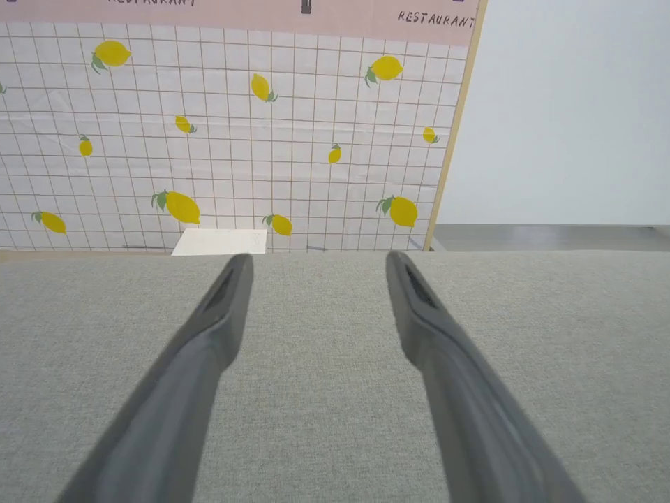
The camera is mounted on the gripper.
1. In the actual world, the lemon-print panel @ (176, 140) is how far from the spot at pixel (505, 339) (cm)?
Around 76.4 cm, point to point.
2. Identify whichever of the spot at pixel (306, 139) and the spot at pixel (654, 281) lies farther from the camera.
The spot at pixel (306, 139), I'd say.
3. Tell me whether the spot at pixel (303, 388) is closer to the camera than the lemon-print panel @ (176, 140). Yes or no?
yes
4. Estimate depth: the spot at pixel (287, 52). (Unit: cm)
70.1 cm or so.
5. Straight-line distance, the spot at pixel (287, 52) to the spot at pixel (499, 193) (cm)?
They're about 82.3 cm apart.
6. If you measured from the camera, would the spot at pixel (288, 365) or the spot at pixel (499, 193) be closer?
The spot at pixel (288, 365), by the look of it.
